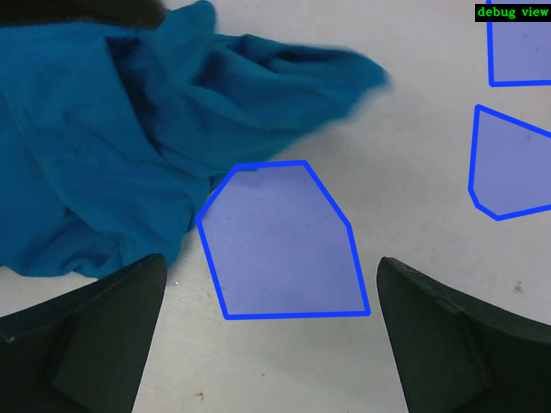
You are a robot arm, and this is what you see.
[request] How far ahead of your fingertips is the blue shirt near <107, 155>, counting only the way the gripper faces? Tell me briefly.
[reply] Roughly 148mm.
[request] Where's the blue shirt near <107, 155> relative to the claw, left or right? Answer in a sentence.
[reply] I'd say left.
